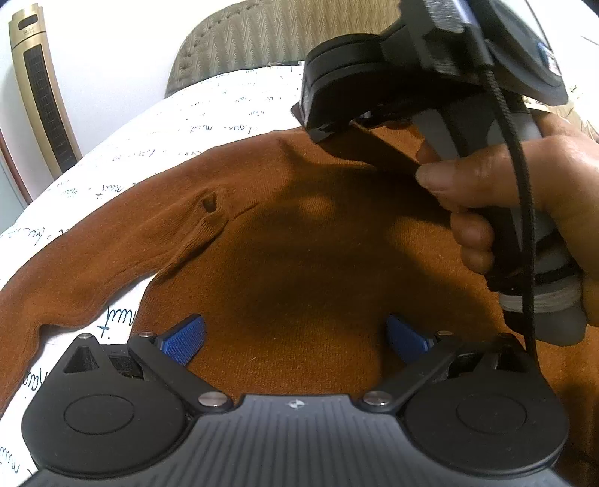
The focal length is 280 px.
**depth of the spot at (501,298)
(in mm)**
104 millimetres

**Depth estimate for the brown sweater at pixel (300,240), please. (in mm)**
190 millimetres

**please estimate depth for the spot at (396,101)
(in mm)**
106 millimetres

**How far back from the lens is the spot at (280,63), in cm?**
102.9 centimetres

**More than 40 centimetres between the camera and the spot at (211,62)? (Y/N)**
Y

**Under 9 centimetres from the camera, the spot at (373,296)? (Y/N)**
N

